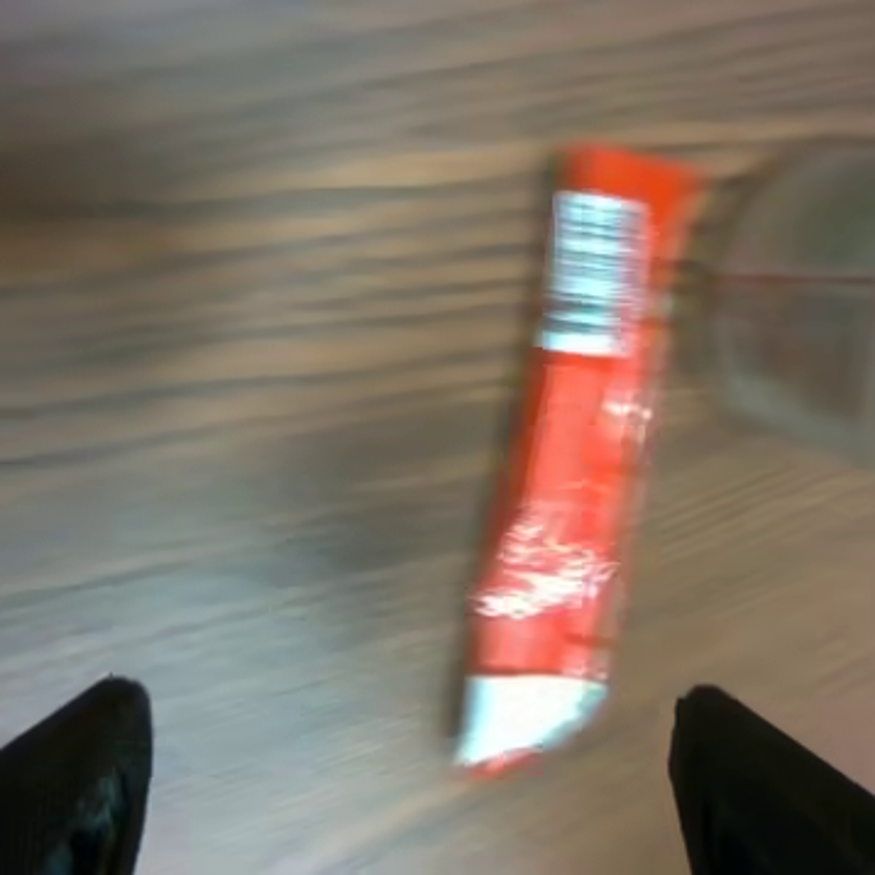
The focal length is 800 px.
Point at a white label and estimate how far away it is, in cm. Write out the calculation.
Pixel: (597, 230)
Edge pixels: (585, 352), (603, 197)
Apparent size = √((603 − 585)² + (352 − 197)²) = 156 px
Physical size ≈ 3.3 cm
Depth = focal length × physical size ÷ apparent size = 800 × 3.3 ÷ 156 = 16.9 cm
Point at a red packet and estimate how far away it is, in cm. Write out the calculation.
Pixel: (548, 595)
Edge pixels: (517, 761), (630, 153)
Apparent size = √((630 − 517)² + (761 − 153)²) = 618 px
Physical size ≈ 15.3 cm
Depth = focal length × physical size ÷ apparent size = 800 × 15.3 ÷ 618 = 19.8 cm
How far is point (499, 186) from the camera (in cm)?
16.4
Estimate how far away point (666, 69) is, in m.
0.169
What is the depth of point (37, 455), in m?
0.149
